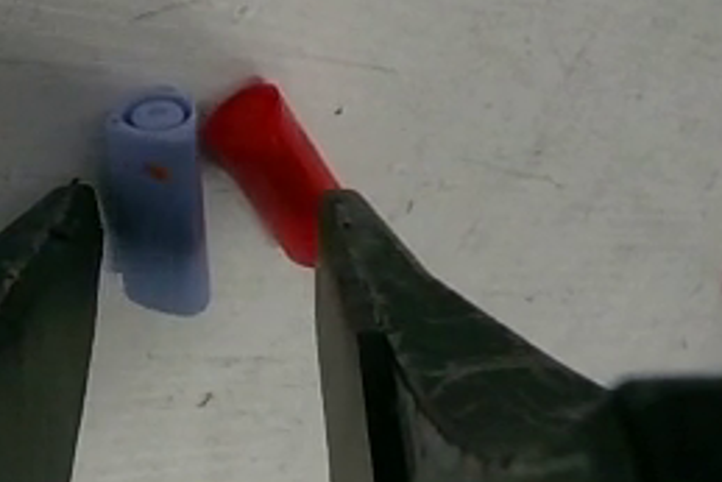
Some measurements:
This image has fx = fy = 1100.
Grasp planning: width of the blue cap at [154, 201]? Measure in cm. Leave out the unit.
1.3
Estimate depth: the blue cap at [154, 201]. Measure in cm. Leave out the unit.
14.6
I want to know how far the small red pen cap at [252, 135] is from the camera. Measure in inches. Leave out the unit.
5.9
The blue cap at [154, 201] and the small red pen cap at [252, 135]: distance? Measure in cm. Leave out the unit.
1.6
